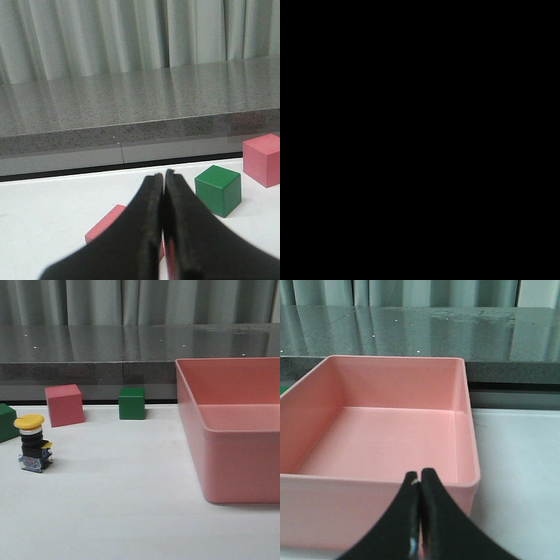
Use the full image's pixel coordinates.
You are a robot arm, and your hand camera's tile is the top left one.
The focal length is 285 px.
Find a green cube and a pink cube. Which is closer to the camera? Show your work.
Green cube: at (218, 189), depth ≈ 39.2 cm
Pink cube: at (269, 159), depth ≈ 43.9 cm
Compare the depths: 39.2 < 43.9
Closer: green cube
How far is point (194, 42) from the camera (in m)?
1.090
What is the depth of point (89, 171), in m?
0.587
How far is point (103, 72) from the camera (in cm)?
114.5
